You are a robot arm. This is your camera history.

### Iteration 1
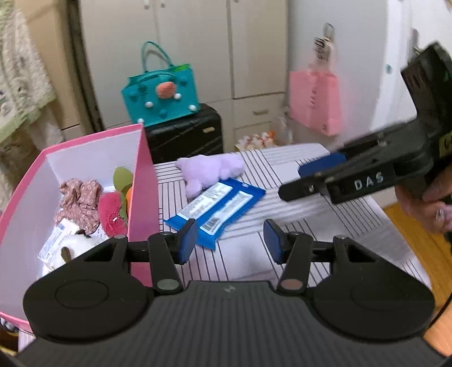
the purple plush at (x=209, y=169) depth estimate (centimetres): 33.0

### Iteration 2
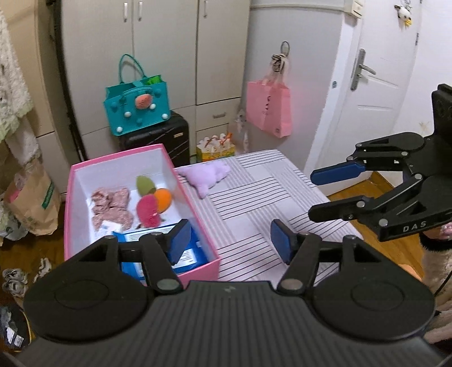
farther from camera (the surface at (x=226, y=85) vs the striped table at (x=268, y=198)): surface at (x=226, y=85)
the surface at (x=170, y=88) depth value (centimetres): 107.5
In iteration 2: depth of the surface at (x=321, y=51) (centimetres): 75.1
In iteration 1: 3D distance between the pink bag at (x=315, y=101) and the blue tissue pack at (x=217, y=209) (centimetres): 79.5
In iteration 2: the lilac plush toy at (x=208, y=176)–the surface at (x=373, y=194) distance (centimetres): 162.2
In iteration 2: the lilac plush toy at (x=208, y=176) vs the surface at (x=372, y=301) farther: lilac plush toy at (x=208, y=176)
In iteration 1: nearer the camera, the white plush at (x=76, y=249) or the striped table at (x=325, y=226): white plush
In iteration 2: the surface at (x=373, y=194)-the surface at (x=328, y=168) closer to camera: surface at (x=328, y=168)
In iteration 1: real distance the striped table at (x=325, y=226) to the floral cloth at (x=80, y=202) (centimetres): 37.5
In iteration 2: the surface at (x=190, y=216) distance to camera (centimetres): 32.7
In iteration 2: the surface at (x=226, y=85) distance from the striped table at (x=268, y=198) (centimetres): 100.3
